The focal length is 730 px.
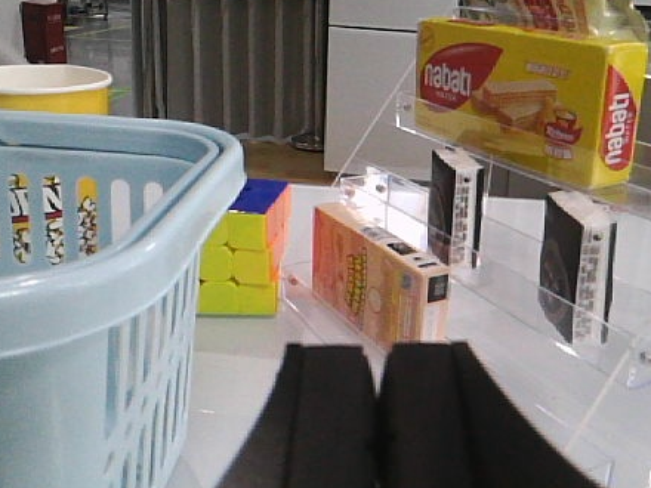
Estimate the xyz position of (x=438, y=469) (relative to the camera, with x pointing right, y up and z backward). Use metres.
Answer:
(0.013, -0.025, -0.083)

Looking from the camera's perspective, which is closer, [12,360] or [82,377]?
[12,360]

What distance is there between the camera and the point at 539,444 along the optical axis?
8.3 centimetres

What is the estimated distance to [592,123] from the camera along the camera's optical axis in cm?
44.2

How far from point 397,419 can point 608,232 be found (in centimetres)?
33.1

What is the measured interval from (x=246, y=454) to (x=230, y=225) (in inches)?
19.08

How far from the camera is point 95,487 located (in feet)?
0.914

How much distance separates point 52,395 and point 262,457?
179 mm

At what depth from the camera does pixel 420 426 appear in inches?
3.58

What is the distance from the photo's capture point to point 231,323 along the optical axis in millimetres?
589

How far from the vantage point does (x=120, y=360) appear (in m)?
0.273

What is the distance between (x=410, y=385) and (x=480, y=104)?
1.494 feet

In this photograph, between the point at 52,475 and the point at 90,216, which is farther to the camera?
the point at 90,216

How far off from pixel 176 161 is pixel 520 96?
237 mm

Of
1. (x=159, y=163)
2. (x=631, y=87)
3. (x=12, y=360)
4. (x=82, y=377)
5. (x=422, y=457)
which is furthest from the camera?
(x=631, y=87)

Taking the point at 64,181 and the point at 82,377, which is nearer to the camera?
the point at 82,377

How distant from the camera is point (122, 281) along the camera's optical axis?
9.01 inches

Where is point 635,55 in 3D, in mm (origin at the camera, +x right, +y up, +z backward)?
(189, 115, -432)

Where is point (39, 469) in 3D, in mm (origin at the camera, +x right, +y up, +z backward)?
(-94, -74, -254)

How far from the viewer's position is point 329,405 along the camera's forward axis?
9.3 cm

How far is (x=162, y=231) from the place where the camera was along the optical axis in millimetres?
254

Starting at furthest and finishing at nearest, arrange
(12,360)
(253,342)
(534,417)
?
(253,342)
(534,417)
(12,360)

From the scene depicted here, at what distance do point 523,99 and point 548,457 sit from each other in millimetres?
437
